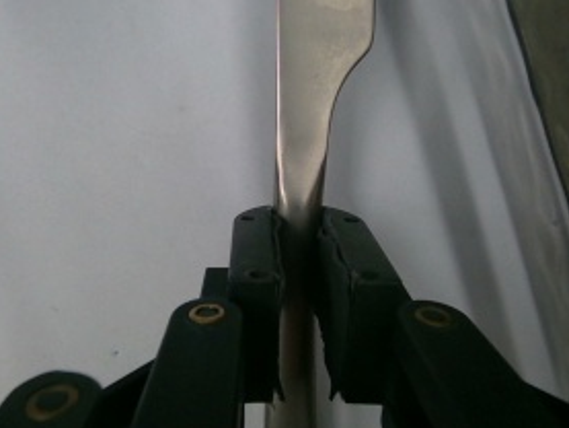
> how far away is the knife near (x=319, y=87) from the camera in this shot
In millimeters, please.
That's 89mm.
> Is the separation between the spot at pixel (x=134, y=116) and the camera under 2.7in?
Nope
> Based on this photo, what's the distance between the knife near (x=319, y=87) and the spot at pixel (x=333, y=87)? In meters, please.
~0.003m
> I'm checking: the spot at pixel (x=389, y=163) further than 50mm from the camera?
Yep
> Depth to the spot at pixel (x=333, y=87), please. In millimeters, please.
Depth: 89mm.
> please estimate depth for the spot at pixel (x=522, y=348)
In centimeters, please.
It's roughly 12.3cm from the lens.
